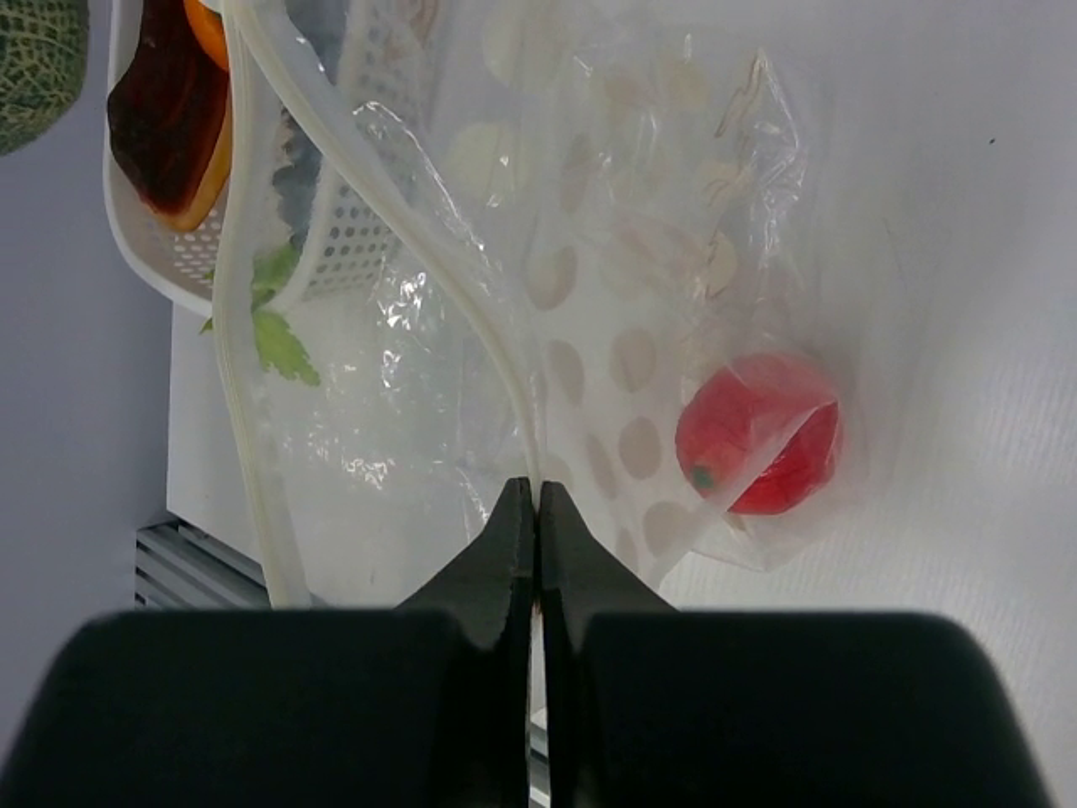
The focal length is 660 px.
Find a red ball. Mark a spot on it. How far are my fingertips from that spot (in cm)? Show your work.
Where the fingertips would meet: pixel (537, 497), depth ≈ 14.9 cm
Red ball: pixel (758, 396), depth ≈ 30.4 cm
Forward = object depth - fingertip depth = 30.4 - 14.9 = 15.5 cm
Right of the fingertips ≈ 10.0 cm
Down from the fingertips ≈ -2.6 cm
Distance = √(forward² + right² + down²) = √(15.5² + 10.0² + (-2.6)²) = 18.6 cm
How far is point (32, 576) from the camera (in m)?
0.602
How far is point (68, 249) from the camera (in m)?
0.556
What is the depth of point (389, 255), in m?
0.435
